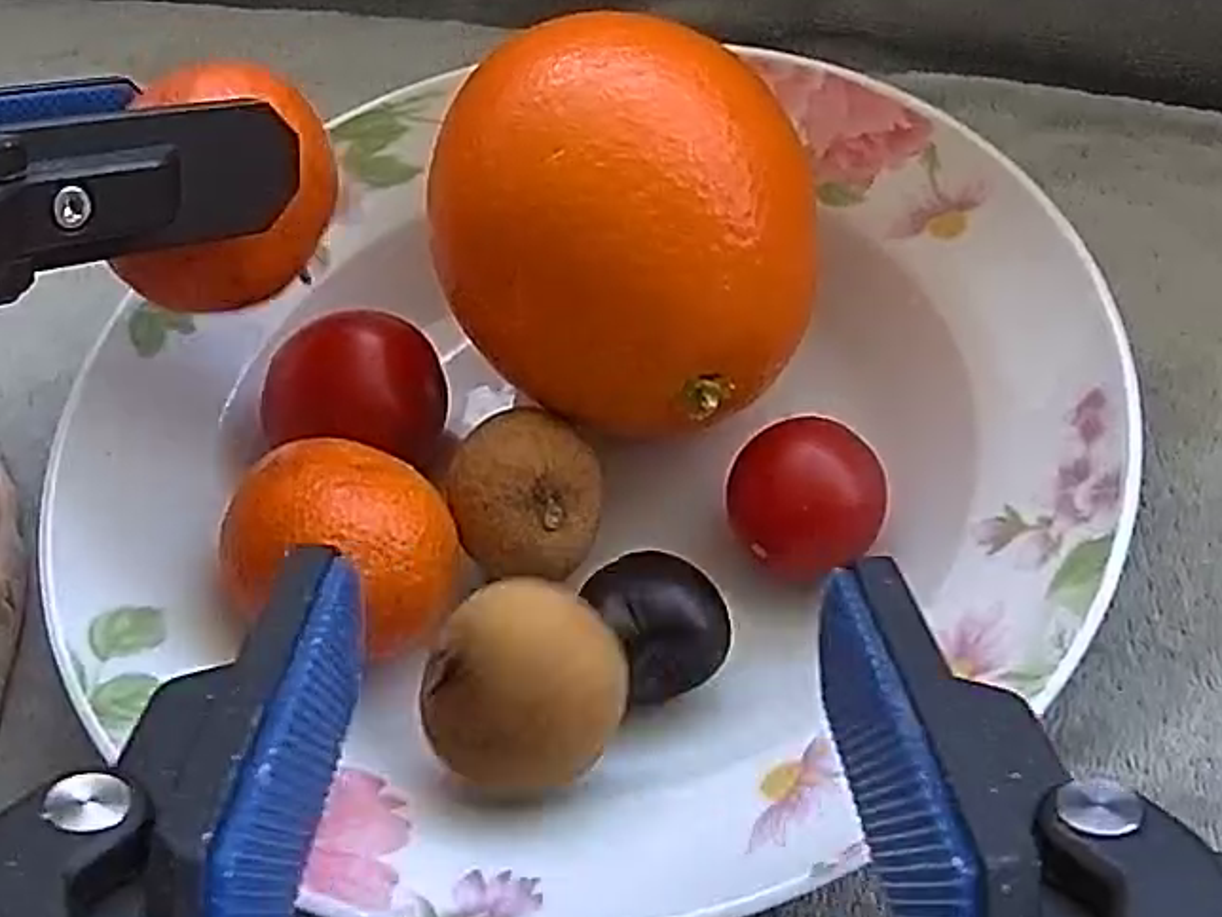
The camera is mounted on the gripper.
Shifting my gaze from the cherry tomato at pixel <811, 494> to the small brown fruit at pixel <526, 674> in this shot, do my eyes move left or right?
left

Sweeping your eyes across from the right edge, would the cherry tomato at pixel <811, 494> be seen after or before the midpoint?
before

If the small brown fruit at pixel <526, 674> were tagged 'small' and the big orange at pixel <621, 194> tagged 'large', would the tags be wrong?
no

